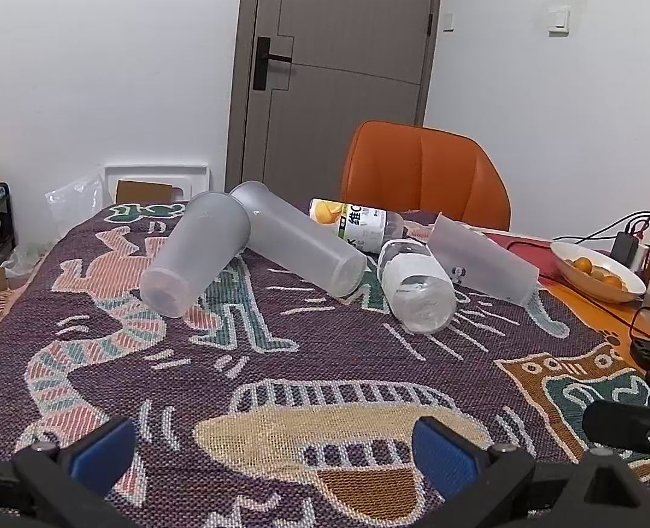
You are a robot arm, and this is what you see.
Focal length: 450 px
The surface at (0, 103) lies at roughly 1.42 metres from the camera.
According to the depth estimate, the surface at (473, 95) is 1.58 metres from the camera.
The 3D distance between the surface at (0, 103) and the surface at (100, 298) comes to 1.67 metres.
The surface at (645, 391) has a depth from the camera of 0.37 metres.
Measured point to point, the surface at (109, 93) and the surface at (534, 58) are 1.56 metres apart.
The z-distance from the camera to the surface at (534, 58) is 1.23 metres.
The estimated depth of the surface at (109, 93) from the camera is 1.57 metres.
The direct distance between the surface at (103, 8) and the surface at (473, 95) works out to 1.48 metres.
